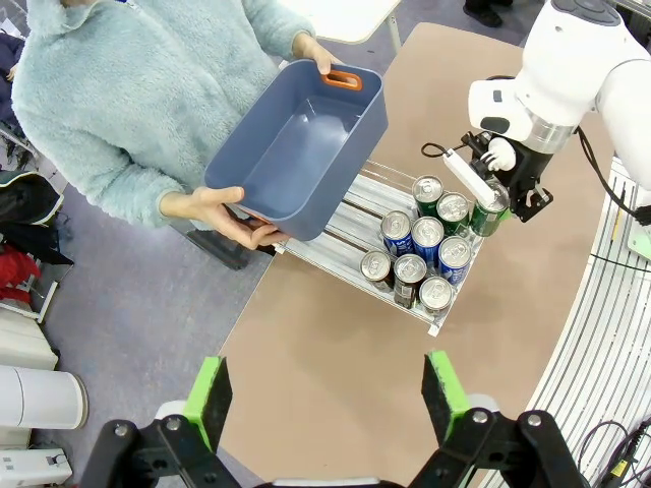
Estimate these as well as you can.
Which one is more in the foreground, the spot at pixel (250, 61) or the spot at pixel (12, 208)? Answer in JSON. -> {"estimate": "spot at pixel (250, 61)"}
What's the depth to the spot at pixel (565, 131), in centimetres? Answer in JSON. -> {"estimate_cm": 31.8}
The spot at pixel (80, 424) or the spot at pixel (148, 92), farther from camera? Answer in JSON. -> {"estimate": "spot at pixel (80, 424)"}
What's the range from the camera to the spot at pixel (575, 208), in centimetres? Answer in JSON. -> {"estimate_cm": 62.9}
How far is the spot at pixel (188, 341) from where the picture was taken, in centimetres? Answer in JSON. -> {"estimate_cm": 179.6}
